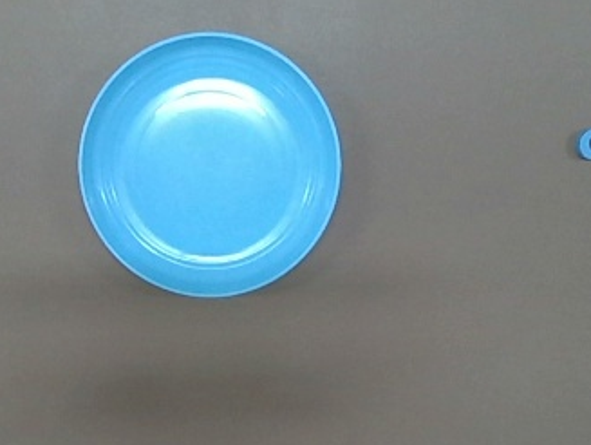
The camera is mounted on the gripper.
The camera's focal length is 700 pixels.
Where along the depth axis is the spot at column 199, row 80, counting from the camera in mm? Answer in JSON.
=> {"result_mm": 541}
From the camera, how far is the spot at column 44, row 51 in mm? Answer in JSON.
=> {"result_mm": 527}
Depth reading at the spot at column 264, row 284 in mm? Answer in JSON.
=> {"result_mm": 548}
